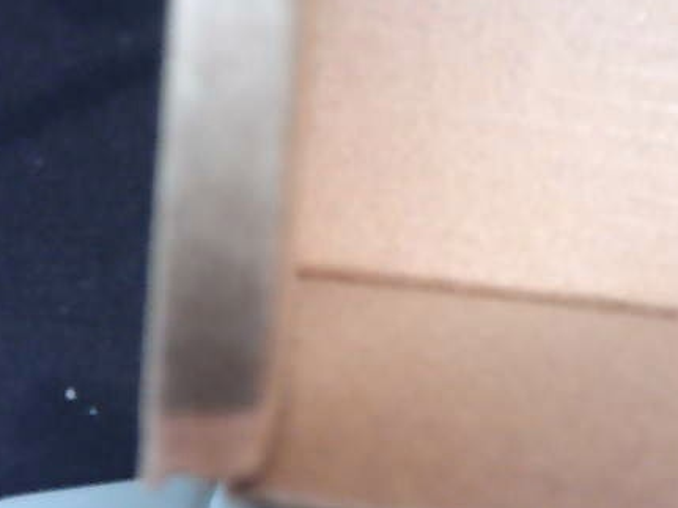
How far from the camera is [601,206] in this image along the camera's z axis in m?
0.10

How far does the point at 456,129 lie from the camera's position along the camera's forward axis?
0.10m

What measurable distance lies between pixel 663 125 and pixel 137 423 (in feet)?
0.27

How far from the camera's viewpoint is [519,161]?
0.318 feet

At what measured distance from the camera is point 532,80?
0.09 metres

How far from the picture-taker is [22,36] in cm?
9.4

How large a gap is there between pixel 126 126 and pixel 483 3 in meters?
0.05

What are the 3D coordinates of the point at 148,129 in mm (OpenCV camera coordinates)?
(-25, -17, 96)

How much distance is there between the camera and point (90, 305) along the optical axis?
99 mm

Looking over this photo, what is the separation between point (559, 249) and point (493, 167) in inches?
0.59

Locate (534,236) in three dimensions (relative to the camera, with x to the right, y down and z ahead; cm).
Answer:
(2.7, -0.2, 9.9)

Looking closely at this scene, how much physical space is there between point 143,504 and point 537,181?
6.8 cm

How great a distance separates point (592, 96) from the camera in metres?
0.10

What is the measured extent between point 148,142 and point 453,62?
1.63 inches

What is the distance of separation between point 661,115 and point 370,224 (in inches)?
1.59

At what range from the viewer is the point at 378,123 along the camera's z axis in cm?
9.6

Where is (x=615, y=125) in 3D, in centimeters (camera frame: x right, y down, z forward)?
(3.6, -1.7, 9.6)

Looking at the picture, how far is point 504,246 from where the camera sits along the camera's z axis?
0.10 metres
